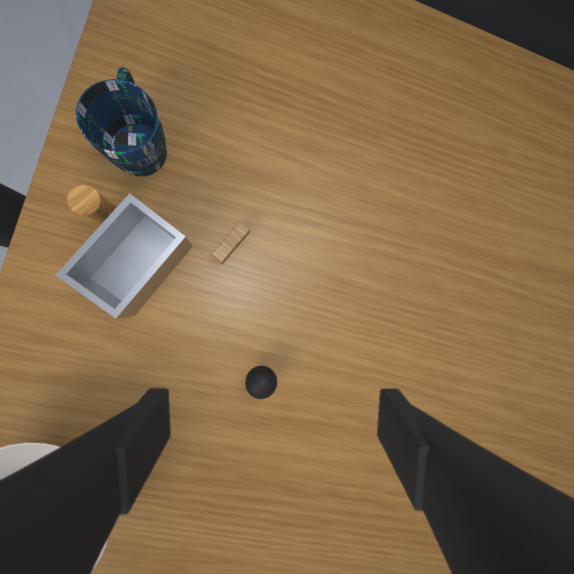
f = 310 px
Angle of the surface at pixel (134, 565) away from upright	90°
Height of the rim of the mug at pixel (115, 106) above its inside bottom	0.070 meters
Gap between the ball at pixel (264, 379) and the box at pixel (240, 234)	0.136 meters
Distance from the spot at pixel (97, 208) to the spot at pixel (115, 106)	0.133 meters
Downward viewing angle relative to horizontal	80°
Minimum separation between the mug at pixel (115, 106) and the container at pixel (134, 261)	0.037 meters
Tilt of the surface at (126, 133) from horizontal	1°
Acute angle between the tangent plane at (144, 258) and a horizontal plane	0°
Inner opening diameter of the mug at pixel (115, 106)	0.076 meters
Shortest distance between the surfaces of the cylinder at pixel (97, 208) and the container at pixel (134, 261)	0.008 meters
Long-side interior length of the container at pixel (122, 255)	0.098 meters
